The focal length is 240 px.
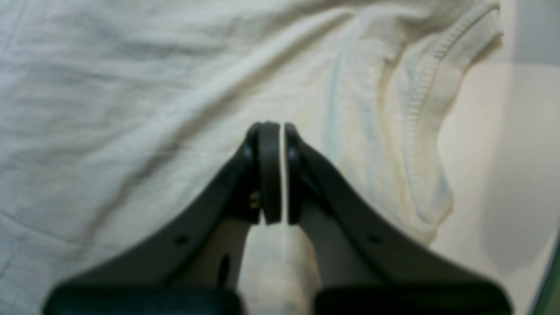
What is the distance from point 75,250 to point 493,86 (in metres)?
0.362

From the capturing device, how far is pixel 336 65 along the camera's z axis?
7.71 inches

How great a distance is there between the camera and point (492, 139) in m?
0.203

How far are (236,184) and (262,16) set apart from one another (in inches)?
6.50

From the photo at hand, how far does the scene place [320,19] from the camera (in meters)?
0.196

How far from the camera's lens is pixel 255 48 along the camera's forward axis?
192 millimetres

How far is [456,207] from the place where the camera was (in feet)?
0.655

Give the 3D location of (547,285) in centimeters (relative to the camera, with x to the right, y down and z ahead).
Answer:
(23.1, 11.1, 20.2)

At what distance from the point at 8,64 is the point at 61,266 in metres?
0.158

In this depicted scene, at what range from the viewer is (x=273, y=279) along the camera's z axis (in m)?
0.187

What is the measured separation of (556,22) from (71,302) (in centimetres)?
35.9

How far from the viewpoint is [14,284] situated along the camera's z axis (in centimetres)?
17.2

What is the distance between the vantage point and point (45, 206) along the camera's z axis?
17.6 cm

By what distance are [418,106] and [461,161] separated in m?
0.060

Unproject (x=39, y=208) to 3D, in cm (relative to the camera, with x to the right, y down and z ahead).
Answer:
(-18.0, 3.7, 17.6)

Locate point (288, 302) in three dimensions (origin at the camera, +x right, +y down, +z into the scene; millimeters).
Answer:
(6, 113, 187)

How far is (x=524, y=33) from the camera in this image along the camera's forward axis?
20.8 centimetres

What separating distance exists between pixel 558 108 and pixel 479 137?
79 mm
